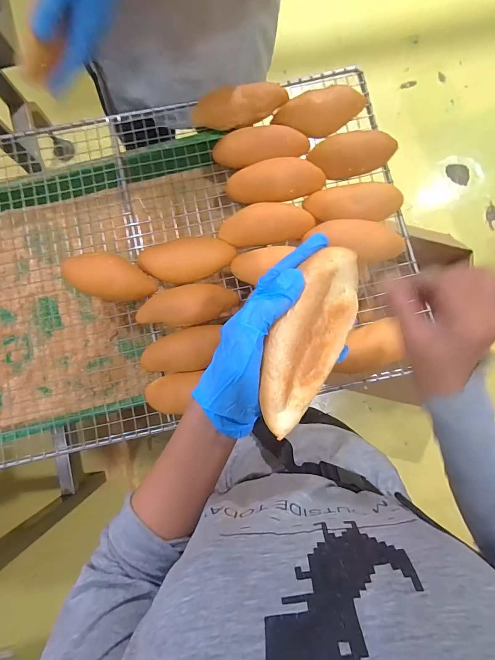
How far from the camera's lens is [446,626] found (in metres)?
0.173

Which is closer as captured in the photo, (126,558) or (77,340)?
(126,558)

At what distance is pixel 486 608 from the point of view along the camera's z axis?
184 millimetres

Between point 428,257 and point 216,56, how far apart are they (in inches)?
41.20

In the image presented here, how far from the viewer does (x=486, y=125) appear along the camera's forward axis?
5.388ft

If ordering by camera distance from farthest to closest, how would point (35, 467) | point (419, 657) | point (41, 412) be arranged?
point (35, 467) → point (41, 412) → point (419, 657)

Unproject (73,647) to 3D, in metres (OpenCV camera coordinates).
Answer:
(-0.116, 0.211, 0.223)

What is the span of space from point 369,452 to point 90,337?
0.504 metres

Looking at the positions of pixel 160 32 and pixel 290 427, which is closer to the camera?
pixel 290 427

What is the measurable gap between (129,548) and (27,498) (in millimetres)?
1504

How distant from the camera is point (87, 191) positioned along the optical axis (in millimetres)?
564

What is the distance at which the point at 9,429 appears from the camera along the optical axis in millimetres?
530

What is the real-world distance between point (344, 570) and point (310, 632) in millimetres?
43

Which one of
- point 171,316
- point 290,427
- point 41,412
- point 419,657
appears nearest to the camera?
point 419,657

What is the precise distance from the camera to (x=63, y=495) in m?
1.092

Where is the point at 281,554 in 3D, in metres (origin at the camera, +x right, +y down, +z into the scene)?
(0.022, 0.145, 0.216)

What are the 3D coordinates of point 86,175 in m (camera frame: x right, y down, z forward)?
(-0.270, -0.259, 0.562)

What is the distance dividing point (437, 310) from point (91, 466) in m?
1.494

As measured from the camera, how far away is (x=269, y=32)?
2.081 ft

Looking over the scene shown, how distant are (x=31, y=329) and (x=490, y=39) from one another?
2239 millimetres

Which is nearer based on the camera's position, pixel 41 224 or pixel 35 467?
pixel 41 224

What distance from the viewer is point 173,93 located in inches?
23.74

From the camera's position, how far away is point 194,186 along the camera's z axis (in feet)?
2.095
